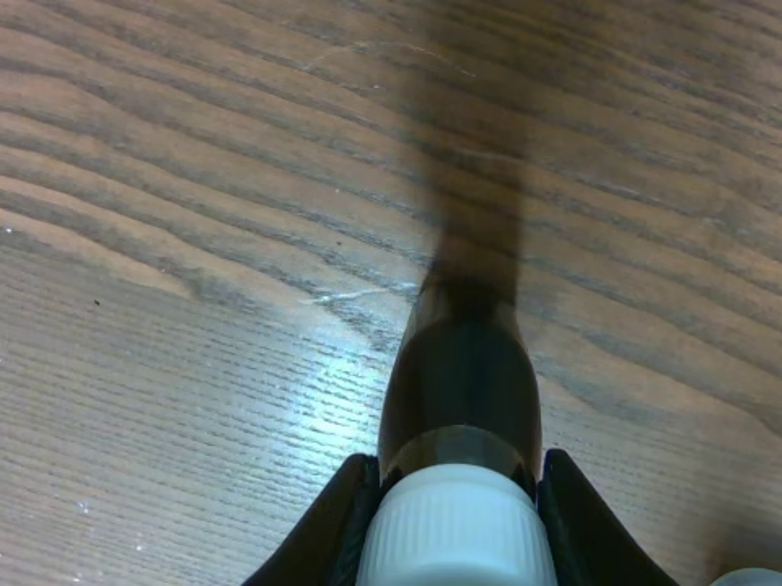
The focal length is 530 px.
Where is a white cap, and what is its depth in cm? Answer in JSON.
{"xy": [458, 534], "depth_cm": 6.8}
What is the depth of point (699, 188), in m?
0.159
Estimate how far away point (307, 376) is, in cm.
17.7
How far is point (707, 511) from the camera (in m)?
0.185
